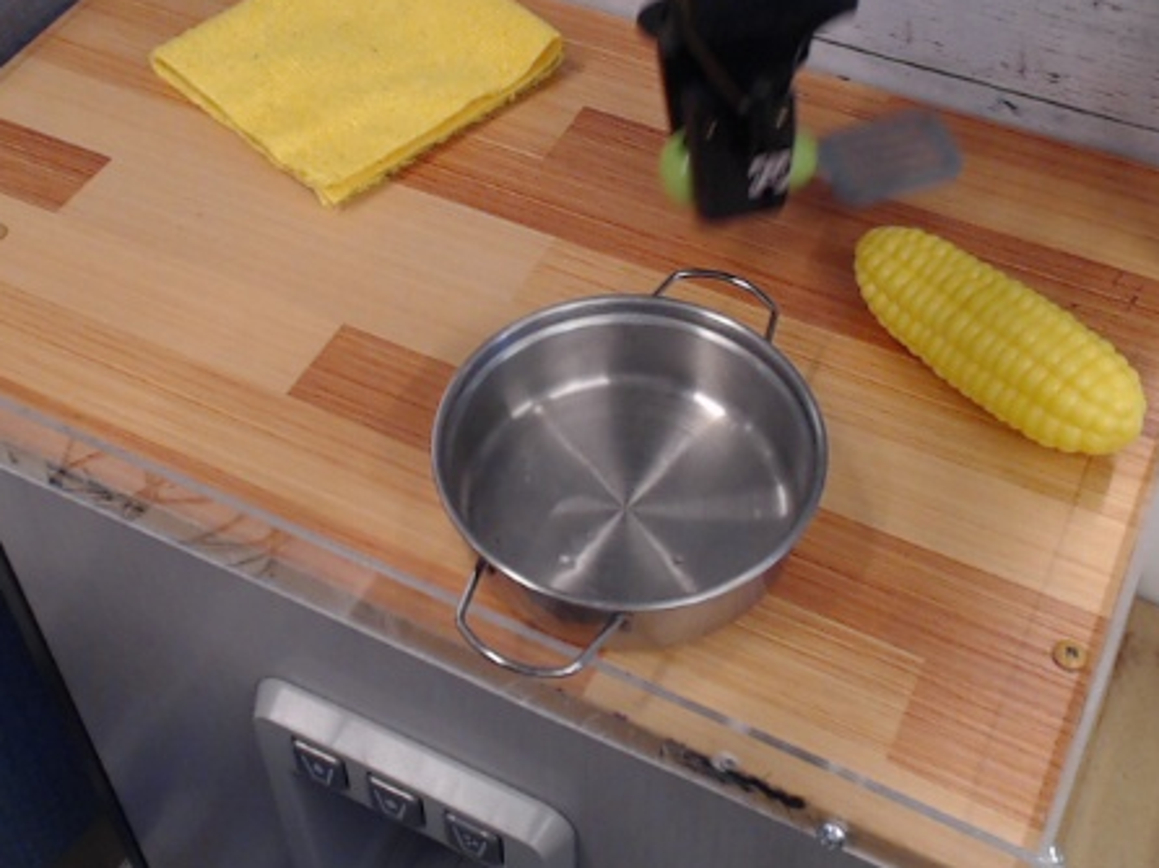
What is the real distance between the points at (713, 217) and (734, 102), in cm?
4.4
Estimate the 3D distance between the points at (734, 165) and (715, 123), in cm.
2.6
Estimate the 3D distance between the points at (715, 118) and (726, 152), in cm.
1.3
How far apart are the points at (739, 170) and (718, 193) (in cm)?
1.0
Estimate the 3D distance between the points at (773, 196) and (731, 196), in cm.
1.3
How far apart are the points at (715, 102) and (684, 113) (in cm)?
5.3
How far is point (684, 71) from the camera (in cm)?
47.5
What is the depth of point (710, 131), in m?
0.436
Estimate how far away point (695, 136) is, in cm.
44.4
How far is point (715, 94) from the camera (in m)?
0.434
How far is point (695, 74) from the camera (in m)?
0.476
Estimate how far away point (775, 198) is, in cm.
46.7
